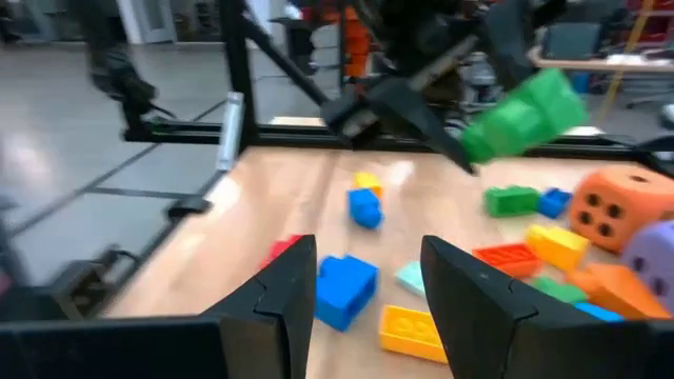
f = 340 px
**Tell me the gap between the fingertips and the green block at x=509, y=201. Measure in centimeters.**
41.0 cm.

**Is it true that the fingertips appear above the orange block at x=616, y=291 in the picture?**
Yes.

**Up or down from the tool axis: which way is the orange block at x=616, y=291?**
Down.

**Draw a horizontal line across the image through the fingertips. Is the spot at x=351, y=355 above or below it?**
Below.

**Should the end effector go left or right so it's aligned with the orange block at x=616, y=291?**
Right.

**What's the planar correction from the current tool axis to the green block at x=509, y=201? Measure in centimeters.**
Right: 21.8 cm; down: 11.7 cm.

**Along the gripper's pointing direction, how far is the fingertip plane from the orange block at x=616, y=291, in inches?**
6.3 in.

